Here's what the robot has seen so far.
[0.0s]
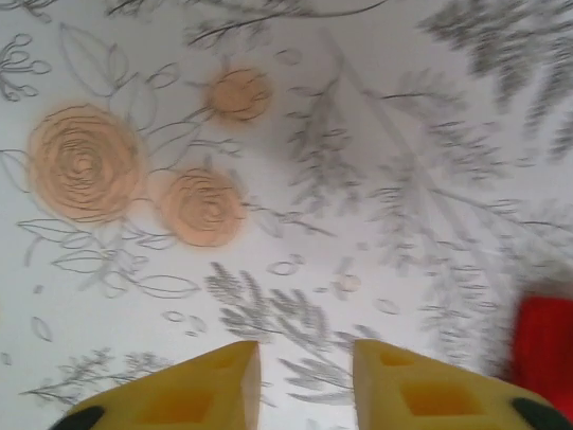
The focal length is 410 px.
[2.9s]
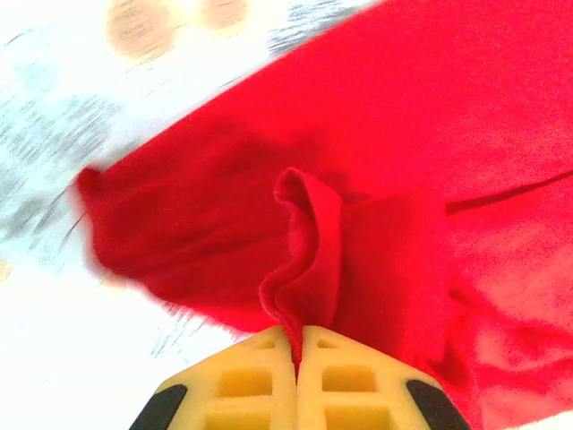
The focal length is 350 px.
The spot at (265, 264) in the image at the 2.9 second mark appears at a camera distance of 6.0 in.
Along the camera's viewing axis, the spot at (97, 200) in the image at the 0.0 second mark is 5.6 in out.
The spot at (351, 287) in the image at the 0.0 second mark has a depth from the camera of 5.7 in.
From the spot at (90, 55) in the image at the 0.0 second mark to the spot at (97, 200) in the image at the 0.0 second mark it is 1.9 in.
